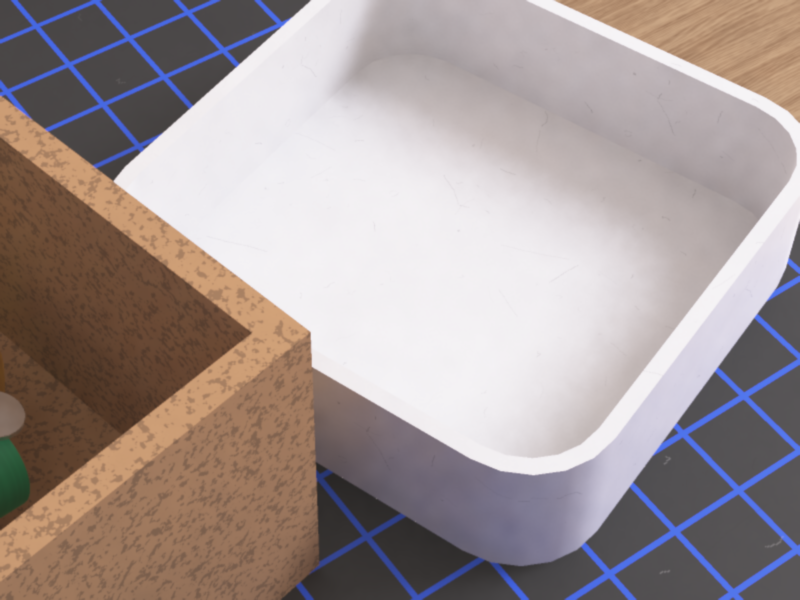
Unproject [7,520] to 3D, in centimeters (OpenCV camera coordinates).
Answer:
(-12.7, 7.1, 56.5)

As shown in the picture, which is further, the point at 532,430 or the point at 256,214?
the point at 256,214

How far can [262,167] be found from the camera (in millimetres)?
667

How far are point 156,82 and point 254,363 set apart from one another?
268mm

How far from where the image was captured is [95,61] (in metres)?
0.707

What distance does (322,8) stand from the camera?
2.137 feet

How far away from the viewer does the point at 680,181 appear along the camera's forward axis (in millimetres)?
666

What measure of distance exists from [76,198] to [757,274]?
23.7 centimetres

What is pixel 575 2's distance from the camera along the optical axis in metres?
1.735

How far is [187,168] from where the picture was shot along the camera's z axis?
62.2 cm

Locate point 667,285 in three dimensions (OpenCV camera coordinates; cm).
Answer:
(9.7, -0.5, 63.3)

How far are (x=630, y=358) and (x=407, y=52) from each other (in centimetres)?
17.3

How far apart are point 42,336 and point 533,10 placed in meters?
0.221

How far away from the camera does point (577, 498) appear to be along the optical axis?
53.9cm

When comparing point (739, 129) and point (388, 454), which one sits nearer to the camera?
point (388, 454)

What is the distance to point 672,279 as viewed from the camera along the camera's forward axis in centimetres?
63.5

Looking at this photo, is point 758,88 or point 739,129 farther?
point 758,88
